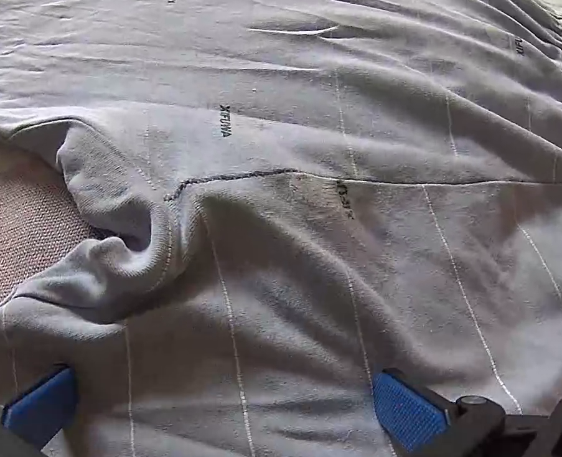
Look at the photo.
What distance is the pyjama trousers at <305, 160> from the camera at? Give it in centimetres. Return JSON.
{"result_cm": 17}
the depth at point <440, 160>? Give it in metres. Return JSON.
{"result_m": 0.18}
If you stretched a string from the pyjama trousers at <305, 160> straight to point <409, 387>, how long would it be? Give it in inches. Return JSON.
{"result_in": 4}
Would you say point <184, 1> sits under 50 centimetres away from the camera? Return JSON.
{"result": true}
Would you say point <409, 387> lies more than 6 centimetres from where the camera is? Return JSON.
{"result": true}
